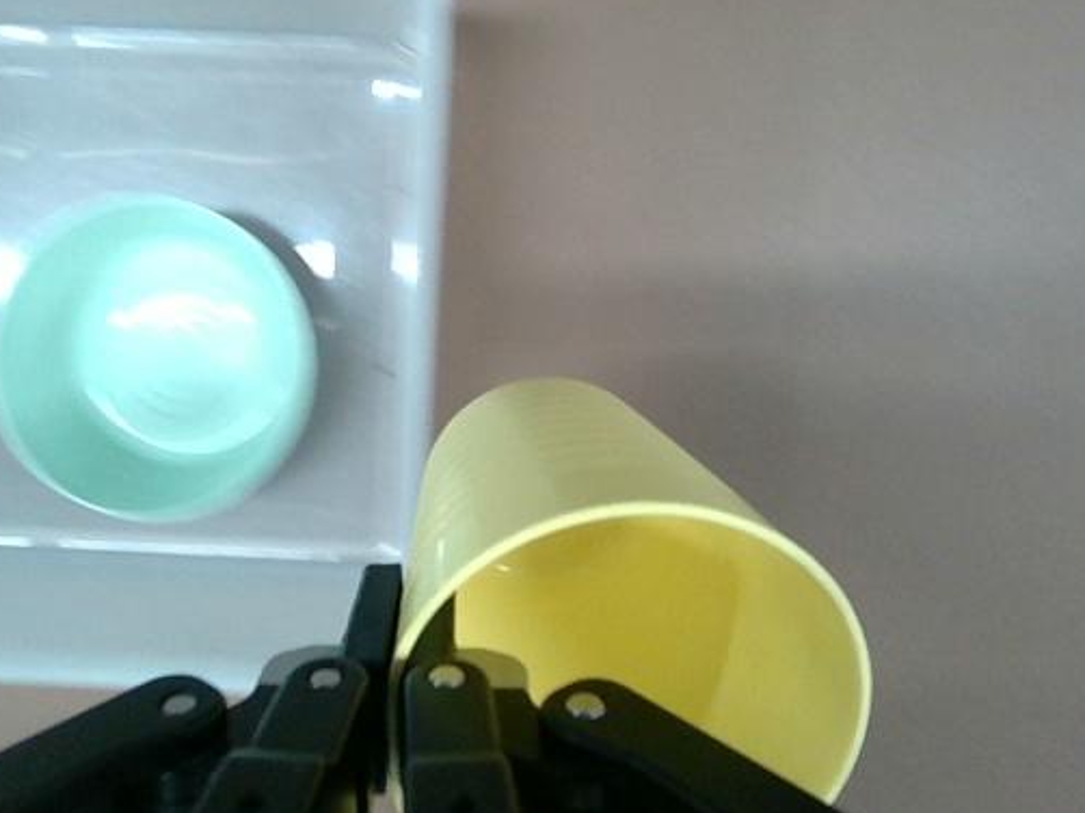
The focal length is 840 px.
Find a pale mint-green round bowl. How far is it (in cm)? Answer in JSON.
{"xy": [152, 355], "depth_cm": 35.4}
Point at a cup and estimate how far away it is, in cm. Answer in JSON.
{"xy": [588, 548], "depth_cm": 21.3}
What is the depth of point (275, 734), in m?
0.102
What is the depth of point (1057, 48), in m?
0.351
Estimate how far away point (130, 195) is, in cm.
35.0
